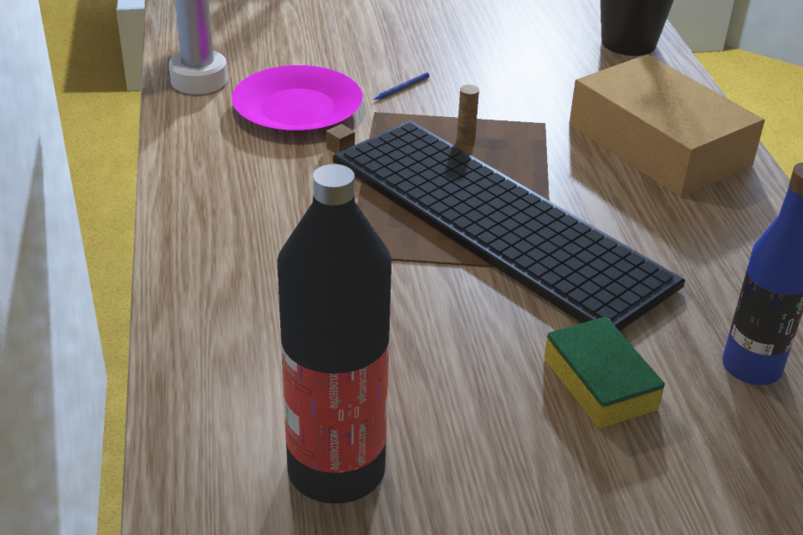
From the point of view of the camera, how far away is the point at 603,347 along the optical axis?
1093 mm

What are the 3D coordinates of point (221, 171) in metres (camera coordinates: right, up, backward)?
(-0.220, 0.117, -1.377)

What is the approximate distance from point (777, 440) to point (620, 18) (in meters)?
0.762

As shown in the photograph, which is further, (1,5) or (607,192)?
(1,5)

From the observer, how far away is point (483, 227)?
1269mm

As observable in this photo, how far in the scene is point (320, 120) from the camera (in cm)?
147.1

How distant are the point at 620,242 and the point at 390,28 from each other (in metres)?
0.608

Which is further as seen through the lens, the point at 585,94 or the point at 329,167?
the point at 585,94

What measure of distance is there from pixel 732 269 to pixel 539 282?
0.747 ft

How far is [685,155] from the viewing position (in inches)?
52.35

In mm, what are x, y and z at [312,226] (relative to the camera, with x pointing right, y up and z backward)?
(-65, 30, -828)

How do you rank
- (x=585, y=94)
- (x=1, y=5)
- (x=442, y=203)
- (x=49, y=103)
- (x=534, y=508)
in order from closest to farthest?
1. (x=534, y=508)
2. (x=442, y=203)
3. (x=585, y=94)
4. (x=1, y=5)
5. (x=49, y=103)

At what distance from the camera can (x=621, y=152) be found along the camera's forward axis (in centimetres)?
142.2

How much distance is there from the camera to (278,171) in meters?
1.381

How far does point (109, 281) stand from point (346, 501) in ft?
5.921

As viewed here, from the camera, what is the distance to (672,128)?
4.451ft

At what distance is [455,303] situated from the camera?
1193 millimetres
